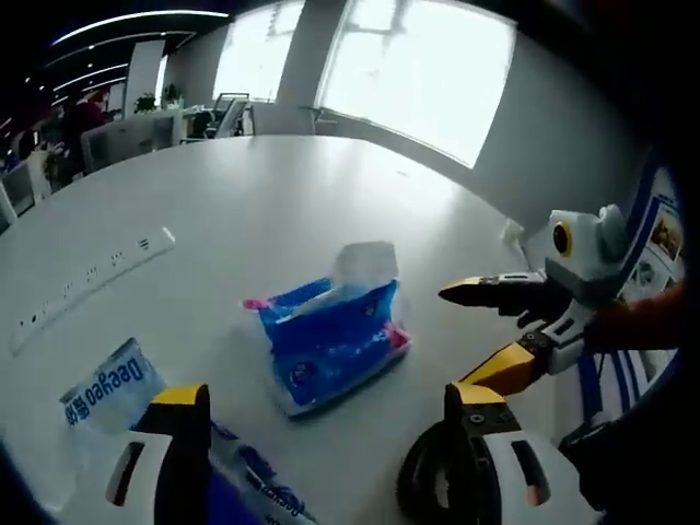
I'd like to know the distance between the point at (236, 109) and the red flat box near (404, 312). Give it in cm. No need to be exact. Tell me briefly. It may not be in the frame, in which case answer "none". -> none
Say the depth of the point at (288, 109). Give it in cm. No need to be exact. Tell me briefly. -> Estimated at 113 cm.
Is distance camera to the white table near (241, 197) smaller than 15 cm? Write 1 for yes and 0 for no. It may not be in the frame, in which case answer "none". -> 0
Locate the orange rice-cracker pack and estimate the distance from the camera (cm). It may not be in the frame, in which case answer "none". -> none
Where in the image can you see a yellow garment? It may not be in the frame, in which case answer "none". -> none
